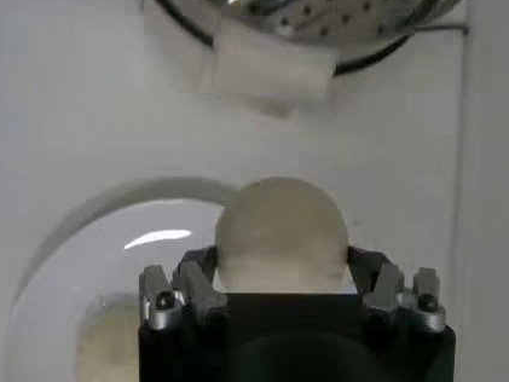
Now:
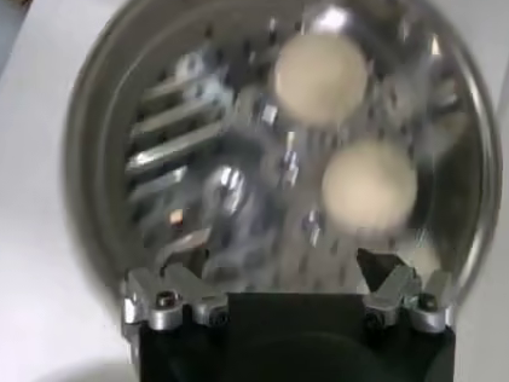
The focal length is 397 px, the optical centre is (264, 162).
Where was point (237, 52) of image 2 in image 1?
out of view
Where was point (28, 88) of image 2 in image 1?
out of view
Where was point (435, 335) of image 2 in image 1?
on the gripper
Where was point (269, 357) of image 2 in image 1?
on the gripper
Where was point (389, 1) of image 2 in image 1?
out of view
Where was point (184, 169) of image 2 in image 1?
out of view
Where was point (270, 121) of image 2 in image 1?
out of view
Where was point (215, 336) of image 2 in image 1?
on the gripper
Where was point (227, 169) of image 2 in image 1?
out of view
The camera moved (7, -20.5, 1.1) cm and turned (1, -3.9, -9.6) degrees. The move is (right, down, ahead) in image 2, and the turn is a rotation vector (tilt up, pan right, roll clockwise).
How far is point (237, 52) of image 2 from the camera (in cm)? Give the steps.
Same point in image 1: out of view, so can't triangulate
Estimated depth ≈ 32.6 cm
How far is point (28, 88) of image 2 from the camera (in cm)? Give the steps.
Same point in image 1: out of view, so can't triangulate
Estimated depth ≈ 43.5 cm
